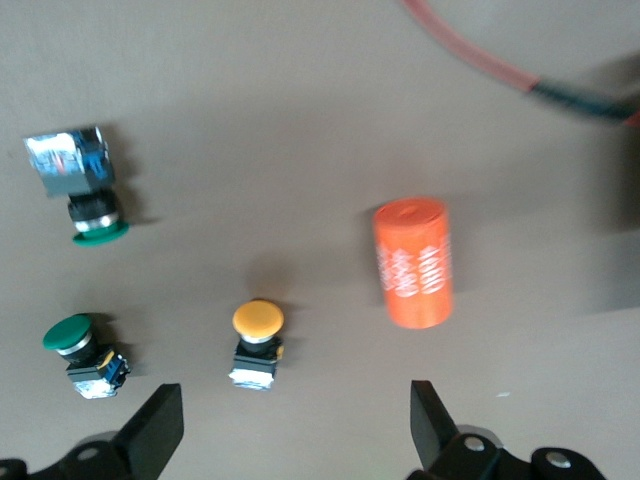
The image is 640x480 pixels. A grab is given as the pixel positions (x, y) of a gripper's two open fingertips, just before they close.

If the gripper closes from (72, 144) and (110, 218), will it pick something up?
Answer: No

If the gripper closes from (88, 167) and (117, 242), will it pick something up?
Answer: No

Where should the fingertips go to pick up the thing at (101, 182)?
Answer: [[64, 206], [140, 205]]

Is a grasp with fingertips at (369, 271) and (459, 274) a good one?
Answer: Yes

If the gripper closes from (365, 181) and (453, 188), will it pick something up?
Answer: No

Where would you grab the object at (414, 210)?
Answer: [[366, 263], [460, 251]]

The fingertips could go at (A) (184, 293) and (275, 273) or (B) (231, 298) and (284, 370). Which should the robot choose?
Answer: B

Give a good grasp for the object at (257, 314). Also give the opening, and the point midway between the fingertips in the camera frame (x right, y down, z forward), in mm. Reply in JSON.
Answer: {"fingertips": [[227, 332], [295, 344]], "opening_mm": 60, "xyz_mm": [-54, 82, 337]}

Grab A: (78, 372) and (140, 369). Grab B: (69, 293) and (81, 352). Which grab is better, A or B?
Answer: A

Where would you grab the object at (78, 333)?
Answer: [[45, 331], [107, 316]]

